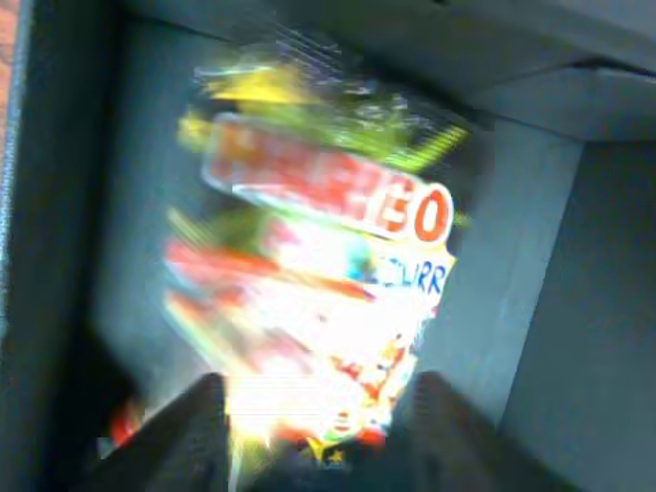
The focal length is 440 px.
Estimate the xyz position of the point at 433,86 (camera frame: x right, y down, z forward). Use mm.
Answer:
(38, -57, 160)

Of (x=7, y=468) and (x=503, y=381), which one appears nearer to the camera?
(x=7, y=468)

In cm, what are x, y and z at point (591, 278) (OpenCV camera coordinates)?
(10.9, 1.3, 18.5)

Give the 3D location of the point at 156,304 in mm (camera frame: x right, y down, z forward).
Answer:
(-64, 21, 162)

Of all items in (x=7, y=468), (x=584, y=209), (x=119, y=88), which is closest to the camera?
(x=7, y=468)

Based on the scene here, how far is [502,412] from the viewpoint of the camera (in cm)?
22.1

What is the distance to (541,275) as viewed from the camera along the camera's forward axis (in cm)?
20.7

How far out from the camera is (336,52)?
14.9 centimetres

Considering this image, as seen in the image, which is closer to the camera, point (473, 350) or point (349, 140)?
point (349, 140)

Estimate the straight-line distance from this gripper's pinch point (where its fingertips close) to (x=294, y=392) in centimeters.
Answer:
7.2

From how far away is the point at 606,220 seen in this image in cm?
18.3

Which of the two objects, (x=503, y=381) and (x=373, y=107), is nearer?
(x=373, y=107)

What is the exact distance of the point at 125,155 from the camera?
0.151 metres

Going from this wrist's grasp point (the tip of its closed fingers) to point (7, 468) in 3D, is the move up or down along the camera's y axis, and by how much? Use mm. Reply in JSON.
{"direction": "down", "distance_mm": 23}

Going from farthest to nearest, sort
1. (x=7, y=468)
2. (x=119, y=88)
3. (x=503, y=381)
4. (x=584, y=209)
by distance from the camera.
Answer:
(x=503, y=381) > (x=584, y=209) > (x=119, y=88) > (x=7, y=468)

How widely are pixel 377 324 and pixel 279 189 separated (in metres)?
0.063

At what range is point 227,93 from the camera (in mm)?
149

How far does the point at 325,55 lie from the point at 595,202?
129 mm

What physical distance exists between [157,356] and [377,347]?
84 millimetres

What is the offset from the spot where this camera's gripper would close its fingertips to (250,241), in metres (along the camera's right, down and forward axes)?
(-0.024, -0.036, 0.060)

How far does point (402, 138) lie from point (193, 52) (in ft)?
0.257

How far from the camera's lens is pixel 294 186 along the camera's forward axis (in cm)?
15.1

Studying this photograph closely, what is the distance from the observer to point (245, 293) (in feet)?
0.508

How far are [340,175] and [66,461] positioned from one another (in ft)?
0.483

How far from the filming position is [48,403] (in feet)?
0.453

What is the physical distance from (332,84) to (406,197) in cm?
4.7

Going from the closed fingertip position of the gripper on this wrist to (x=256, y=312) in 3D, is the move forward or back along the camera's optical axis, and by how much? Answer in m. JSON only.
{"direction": "forward", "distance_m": 0.061}
